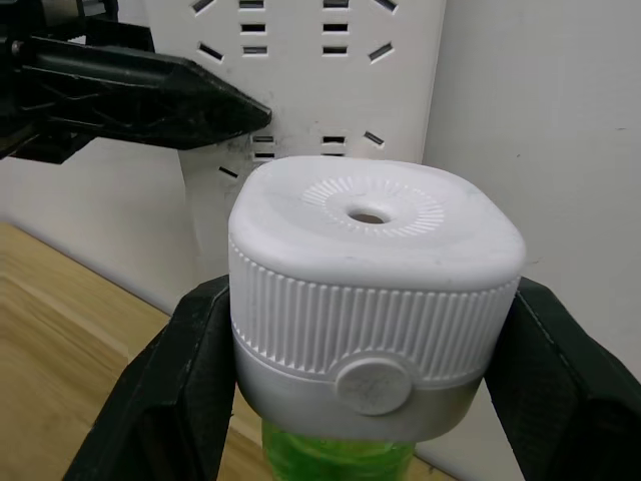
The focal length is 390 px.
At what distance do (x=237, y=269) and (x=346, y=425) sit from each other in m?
0.036

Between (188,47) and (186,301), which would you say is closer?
(186,301)

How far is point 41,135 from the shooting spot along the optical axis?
13.5cm

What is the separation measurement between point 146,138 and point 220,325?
84 mm

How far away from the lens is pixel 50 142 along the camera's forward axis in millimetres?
139

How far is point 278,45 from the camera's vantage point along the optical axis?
132mm

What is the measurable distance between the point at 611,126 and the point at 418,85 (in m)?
0.091

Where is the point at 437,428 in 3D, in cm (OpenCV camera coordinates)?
(2.3, 3.8, 7.7)

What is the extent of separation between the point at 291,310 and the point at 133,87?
0.096m

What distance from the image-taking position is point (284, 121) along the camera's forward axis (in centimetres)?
14.7

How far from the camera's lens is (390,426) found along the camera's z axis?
0.243 feet

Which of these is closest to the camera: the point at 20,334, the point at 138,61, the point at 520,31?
the point at 138,61

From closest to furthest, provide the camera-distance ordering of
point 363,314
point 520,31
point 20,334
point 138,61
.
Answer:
point 363,314 < point 138,61 < point 520,31 < point 20,334

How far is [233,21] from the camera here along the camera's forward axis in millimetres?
126

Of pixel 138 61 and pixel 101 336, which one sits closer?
pixel 138 61

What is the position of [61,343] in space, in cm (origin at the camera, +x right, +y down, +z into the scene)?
(-25.8, 10.4, 38.4)

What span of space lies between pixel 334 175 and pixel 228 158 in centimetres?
6.9

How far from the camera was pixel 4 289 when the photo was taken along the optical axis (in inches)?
17.37

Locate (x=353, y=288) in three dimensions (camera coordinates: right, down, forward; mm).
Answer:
(5, 8, 62)

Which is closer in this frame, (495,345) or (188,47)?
(495,345)

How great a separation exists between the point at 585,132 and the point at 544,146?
0.054 ft

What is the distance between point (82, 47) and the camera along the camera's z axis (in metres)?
0.118

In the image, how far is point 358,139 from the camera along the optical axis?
0.153 meters
